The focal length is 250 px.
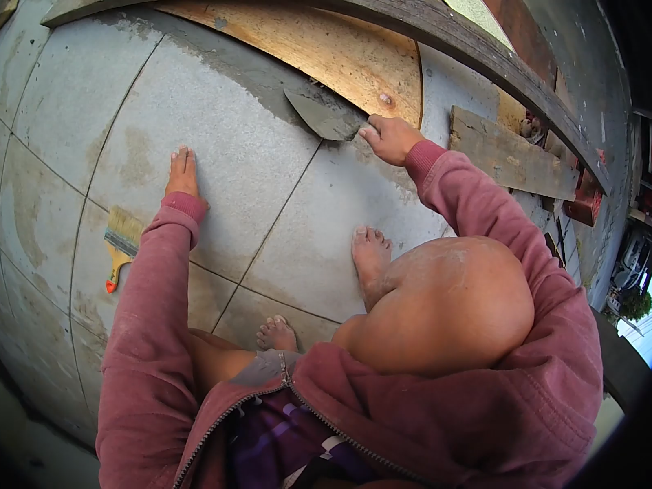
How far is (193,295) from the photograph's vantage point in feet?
1.602

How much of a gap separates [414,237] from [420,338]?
1.519 ft

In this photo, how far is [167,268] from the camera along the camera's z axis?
24.6 cm

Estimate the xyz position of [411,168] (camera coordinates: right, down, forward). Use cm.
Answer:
(12.4, -10.3, 32.9)

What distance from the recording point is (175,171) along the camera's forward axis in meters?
0.348

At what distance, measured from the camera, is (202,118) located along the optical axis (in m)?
0.369

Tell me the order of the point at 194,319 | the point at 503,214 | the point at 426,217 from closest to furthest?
the point at 503,214 < the point at 194,319 < the point at 426,217

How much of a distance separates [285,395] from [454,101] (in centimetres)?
66.4

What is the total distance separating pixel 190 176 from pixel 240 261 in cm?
20.5

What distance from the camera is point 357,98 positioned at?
1.370ft

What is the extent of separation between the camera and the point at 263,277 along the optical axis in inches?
20.21

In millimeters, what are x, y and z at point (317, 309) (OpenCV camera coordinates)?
(-19, 155, 579)

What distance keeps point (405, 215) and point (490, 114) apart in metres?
0.425

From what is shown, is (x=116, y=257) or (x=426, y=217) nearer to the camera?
(x=116, y=257)

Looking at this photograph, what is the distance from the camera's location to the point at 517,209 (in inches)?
9.43

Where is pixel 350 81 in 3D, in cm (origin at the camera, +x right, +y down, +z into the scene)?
(5.4, -30.6, 40.2)

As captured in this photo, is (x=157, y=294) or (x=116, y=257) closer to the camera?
(x=157, y=294)

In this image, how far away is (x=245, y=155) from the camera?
16.41 inches

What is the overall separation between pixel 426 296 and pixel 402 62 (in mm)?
510

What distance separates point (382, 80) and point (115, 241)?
64.7 cm

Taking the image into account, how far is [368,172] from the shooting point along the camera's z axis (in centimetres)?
49.8

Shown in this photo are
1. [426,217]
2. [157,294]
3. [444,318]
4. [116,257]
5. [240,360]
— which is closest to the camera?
[444,318]
